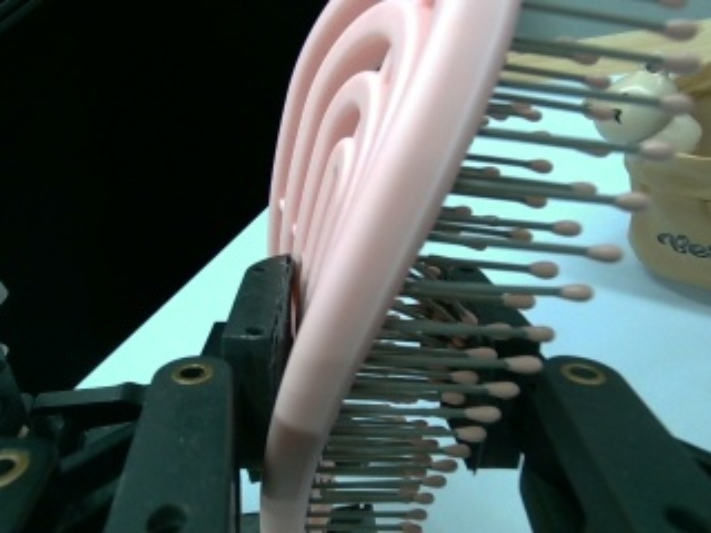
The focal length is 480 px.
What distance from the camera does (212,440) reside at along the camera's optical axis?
0.058 metres

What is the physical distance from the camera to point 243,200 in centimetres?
136.3

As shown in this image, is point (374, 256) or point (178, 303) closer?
point (374, 256)

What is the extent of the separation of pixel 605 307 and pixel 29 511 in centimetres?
25.2

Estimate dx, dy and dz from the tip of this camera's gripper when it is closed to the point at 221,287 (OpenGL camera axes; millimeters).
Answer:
(-133, -14, -354)

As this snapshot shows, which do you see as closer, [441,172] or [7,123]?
[441,172]

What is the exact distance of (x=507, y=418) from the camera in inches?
3.27

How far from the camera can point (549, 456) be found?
7.0 centimetres

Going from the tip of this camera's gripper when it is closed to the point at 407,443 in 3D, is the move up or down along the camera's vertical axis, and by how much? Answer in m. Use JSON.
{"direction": "down", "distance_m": 0.024}

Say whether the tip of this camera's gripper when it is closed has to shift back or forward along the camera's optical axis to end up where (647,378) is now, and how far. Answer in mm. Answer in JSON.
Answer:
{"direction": "forward", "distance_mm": 99}

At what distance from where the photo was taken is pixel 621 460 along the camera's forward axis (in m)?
0.059

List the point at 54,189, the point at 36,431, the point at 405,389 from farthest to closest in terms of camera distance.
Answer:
1. the point at 54,189
2. the point at 36,431
3. the point at 405,389

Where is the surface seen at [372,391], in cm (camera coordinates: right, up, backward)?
(0.3, -2.0, -7.8)

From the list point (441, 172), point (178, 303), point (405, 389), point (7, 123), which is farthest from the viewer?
point (7, 123)

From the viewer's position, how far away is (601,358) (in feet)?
0.748

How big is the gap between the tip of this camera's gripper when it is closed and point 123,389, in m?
0.103

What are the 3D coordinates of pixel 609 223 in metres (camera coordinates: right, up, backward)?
(0.141, 0.024, -0.280)

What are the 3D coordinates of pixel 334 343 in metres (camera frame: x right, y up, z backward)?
(-0.003, -0.009, -0.059)

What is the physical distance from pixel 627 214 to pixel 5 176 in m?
1.122

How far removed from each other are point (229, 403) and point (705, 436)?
0.642 ft

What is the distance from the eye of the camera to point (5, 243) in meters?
0.977

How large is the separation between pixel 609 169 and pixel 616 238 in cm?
6.1

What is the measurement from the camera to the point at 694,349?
211mm

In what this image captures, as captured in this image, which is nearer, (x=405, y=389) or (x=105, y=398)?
(x=405, y=389)

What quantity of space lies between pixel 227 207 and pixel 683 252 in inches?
48.66

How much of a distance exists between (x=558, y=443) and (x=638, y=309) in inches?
7.82

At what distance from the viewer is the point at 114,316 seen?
1.168 m
